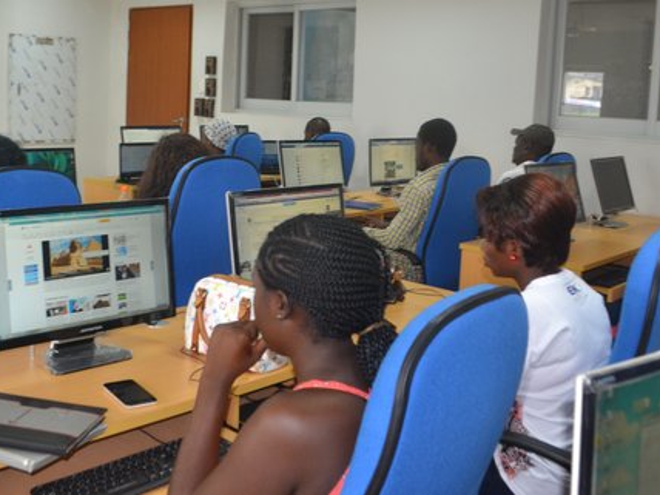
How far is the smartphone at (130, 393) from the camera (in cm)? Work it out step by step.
Edges: (103, 385), (156, 401)
True span across the line of sight ≈ 12.3 cm
Span in the image = √((156 − 103)² + (401 − 385)²) = 55 px
Focal length ≈ 850 px
Distance from the camera = focal length × true span / span in the image = 850 × 12.3 / 55 = 190.1 cm
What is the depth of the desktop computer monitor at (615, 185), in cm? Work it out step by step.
Edges: (605, 157), (618, 213)
True span across the line of sight ≈ 35.1 cm
Span in the image = √((618 − 605)² + (213 − 157)²) = 57 px
Distance from the camera = focal length × true span / span in the image = 850 × 35.1 / 57 = 523.4 cm
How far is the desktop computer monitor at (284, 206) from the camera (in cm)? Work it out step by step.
Edges: (227, 209), (344, 209)
True span across the line of sight ≈ 36.6 cm
Span in the image = 344 − 227 = 117 px
Distance from the camera = focal length × true span / span in the image = 850 × 36.6 / 117 = 265.9 cm
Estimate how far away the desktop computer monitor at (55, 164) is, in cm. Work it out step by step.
Edges: (28, 163), (76, 163)
True span across the line of sight ≈ 27.0 cm
Span in the image = 76 − 28 = 48 px
Distance from the camera = focal length × true span / span in the image = 850 × 27.0 / 48 = 478.1 cm
